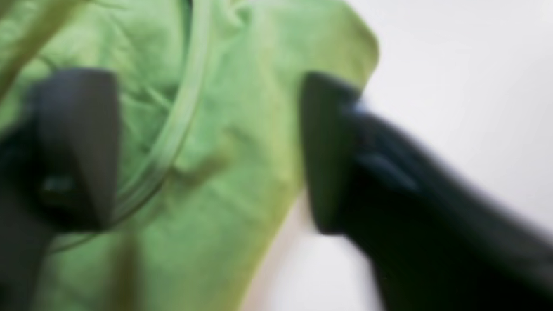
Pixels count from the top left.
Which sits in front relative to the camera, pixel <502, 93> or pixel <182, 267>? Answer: pixel <182, 267>
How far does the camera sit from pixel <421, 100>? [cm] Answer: 23.9
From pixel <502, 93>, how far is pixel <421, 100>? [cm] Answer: 5.5
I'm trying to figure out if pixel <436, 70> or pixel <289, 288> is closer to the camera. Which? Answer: pixel <289, 288>
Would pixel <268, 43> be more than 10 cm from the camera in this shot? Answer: Yep.
